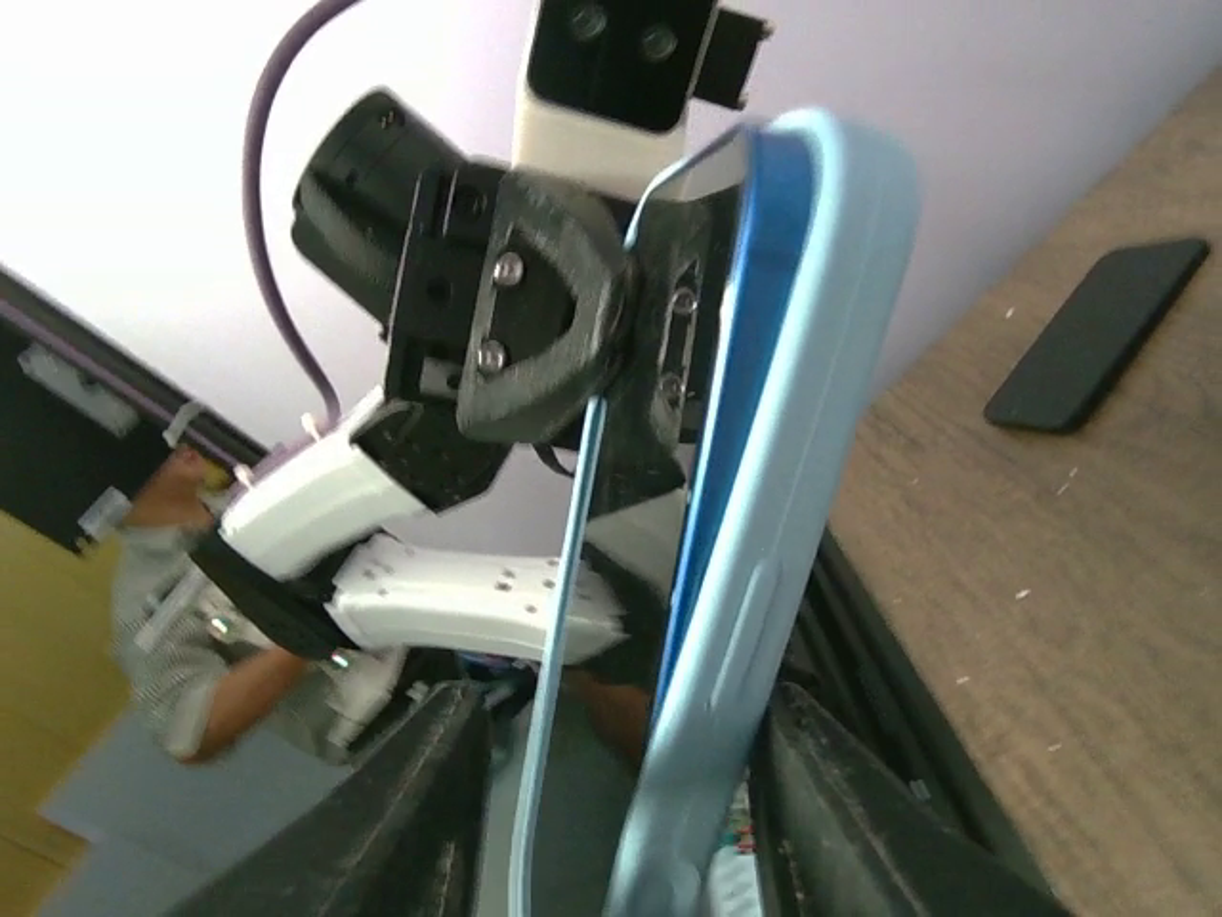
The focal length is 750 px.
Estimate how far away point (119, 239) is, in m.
0.644
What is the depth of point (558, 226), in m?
0.152
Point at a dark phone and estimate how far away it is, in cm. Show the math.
Position in the image: (1110, 316)
Opposite edges: (1024, 429), (1164, 243)
Size in the image = √((1164 − 1024)² + (429 − 243)²) = 233 px
Actual size ≈ 14.6 cm
Distance = focal length × actual size / size in the image = 750 × 14.6 / 233 = 47.0 cm
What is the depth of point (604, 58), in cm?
18.4
